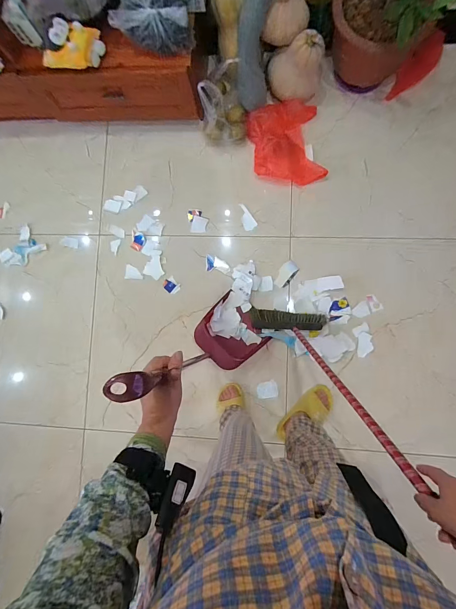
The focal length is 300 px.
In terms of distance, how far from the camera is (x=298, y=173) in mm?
1173

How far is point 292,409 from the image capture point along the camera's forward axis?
1117 mm

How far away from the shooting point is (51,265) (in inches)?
50.34

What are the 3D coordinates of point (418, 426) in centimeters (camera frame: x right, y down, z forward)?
(70.5, 45.0, 111.0)

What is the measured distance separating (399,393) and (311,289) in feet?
1.68

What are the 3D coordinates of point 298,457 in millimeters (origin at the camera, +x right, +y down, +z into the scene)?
(161, 350, 686)

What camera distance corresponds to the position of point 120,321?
4.019 feet

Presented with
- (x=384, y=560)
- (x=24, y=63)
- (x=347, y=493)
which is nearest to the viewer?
(x=384, y=560)

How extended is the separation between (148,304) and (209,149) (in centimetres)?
68.1

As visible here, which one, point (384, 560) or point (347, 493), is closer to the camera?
point (384, 560)

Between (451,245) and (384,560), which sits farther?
(451,245)

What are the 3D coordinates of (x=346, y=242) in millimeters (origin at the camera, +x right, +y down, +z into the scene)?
(454, -239, 1149)

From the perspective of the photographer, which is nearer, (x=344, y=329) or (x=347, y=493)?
(x=347, y=493)

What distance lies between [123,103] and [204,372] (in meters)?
1.10

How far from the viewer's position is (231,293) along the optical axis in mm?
1170

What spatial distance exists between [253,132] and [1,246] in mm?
1171

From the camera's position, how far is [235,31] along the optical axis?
1.04 meters

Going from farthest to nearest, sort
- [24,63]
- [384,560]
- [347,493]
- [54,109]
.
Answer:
[54,109] → [24,63] → [347,493] → [384,560]

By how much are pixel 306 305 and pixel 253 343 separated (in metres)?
0.25

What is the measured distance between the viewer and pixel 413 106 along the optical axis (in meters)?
1.17

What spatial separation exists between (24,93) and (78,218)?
48.5cm

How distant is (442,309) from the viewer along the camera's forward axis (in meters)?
1.12

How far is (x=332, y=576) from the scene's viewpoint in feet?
0.64
